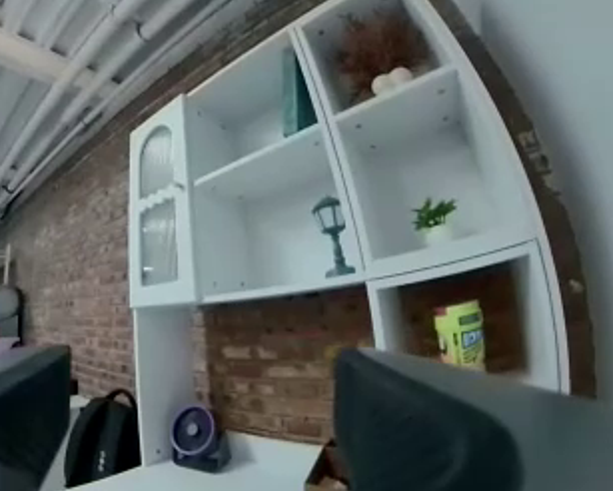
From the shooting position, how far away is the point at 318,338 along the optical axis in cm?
92.7

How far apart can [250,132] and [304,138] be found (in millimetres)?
421

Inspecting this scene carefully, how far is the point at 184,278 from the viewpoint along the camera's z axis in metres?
0.736

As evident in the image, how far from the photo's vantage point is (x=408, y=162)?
0.794 m

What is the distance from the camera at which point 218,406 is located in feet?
3.375

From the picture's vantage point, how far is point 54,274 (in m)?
1.715

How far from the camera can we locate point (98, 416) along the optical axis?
86.9cm

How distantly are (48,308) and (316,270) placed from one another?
2.104 m

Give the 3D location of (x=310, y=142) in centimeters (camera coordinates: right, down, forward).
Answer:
(1.7, -23.3, 68.5)

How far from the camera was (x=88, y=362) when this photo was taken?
1.408 m

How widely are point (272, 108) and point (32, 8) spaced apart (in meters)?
1.673

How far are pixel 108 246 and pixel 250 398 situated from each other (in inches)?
44.93

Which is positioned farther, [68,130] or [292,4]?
[68,130]

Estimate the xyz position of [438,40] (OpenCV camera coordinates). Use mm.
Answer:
(294, -387, 546)

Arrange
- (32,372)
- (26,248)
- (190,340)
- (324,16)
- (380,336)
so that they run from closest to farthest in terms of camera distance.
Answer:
(32,372) < (380,336) < (324,16) < (190,340) < (26,248)

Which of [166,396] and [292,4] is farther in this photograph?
[292,4]

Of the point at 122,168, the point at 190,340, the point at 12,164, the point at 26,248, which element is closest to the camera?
the point at 190,340

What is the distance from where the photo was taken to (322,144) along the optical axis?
71.0 centimetres

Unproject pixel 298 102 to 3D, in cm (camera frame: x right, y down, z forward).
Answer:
(-0.4, -32.8, 66.7)

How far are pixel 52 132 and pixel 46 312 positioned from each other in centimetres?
140.6

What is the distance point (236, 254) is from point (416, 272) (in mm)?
535

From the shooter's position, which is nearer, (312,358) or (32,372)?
(32,372)

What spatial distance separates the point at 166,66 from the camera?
138.7cm
